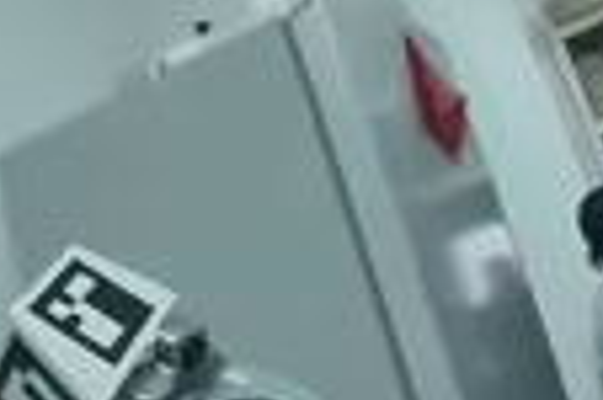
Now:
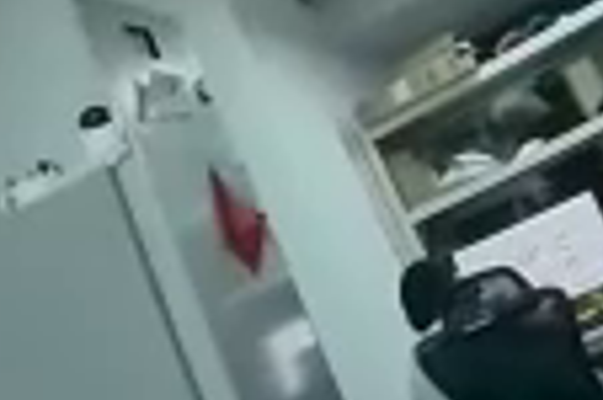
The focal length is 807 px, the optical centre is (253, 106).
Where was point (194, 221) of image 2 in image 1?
[385, 98]
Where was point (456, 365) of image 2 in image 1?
out of view
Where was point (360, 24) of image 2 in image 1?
out of view
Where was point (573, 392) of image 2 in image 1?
out of view
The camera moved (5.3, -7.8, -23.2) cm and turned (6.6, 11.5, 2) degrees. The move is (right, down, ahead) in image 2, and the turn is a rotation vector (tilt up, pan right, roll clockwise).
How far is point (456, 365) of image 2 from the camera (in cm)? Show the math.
In image 1: out of view, so can't triangulate
Estimated depth ≈ 226.2 cm
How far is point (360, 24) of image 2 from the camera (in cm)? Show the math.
In image 1: out of view, so can't triangulate
Estimated depth ≈ 388.5 cm
